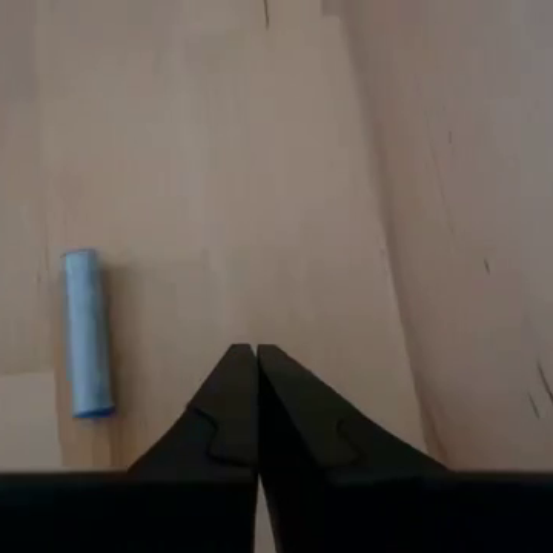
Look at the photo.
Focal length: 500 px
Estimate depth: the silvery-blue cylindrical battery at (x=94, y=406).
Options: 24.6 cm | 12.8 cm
12.8 cm

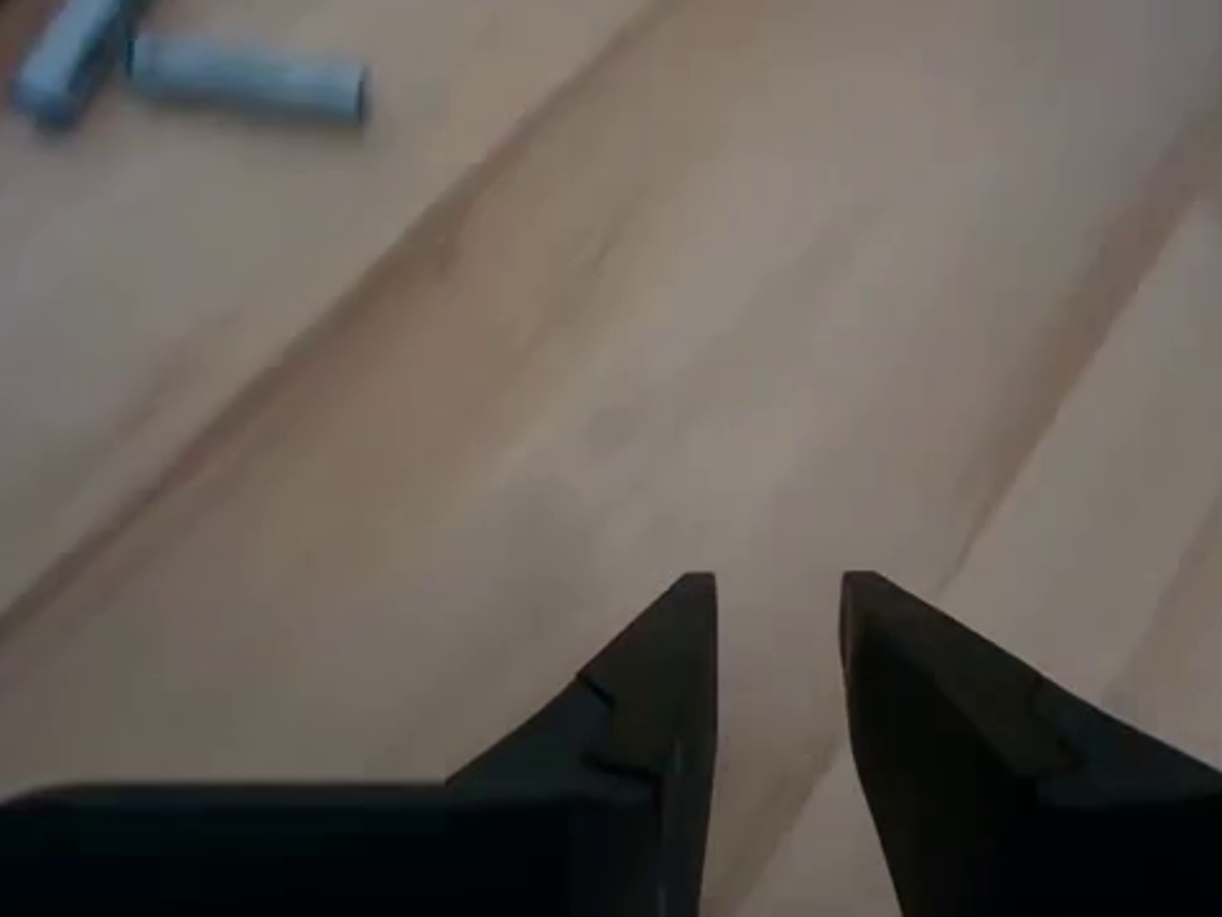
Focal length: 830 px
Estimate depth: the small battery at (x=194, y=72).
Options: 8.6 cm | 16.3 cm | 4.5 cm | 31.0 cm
16.3 cm

